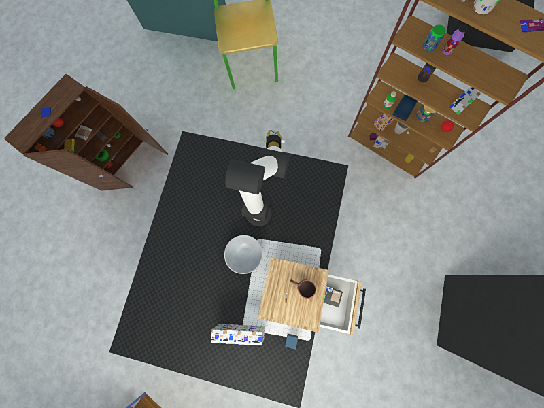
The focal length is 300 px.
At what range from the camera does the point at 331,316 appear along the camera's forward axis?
51.46 inches

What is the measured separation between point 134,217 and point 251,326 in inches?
58.86

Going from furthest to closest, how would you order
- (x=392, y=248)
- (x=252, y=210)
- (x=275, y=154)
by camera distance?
(x=392, y=248) → (x=252, y=210) → (x=275, y=154)

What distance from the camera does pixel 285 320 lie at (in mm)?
1187

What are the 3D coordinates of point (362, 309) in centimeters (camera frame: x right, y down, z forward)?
(37.2, 43.3, 124.6)

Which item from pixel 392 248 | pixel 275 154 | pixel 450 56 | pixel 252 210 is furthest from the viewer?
pixel 392 248

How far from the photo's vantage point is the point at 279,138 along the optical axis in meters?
1.328

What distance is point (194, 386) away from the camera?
83.74 inches

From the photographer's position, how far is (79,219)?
8.035ft

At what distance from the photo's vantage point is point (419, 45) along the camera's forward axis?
1454mm

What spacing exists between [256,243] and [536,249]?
84.18 inches

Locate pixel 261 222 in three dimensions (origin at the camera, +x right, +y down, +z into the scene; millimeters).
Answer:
(-53, 95, 1533)

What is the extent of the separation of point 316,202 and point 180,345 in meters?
0.972

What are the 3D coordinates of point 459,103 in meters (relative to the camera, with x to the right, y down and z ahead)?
(0.983, -0.526, 1.585)

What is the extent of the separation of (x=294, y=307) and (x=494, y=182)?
2074mm

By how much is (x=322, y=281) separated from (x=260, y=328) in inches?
16.20

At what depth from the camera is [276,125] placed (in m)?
2.547

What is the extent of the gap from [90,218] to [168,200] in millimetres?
1243

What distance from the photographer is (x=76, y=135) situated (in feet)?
6.799

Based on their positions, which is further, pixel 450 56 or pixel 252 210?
pixel 450 56

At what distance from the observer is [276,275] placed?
4.029 ft
